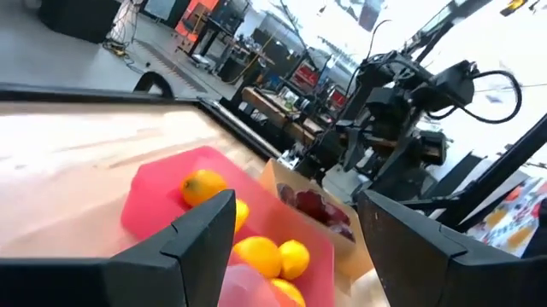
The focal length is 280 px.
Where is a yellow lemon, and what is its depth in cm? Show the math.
Location: (295, 254)
Opposite edges: (294, 239), (295, 277)
Span in the image = √((295 - 294)² + (277 - 239)²) = 38 px
True span ≈ 5.1 cm
Depth = focal length · true span / span in the image = 280 · 5.1 / 38 = 37.6 cm
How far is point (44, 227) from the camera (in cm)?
24.6
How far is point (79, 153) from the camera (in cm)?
34.7
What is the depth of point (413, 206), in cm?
71.6
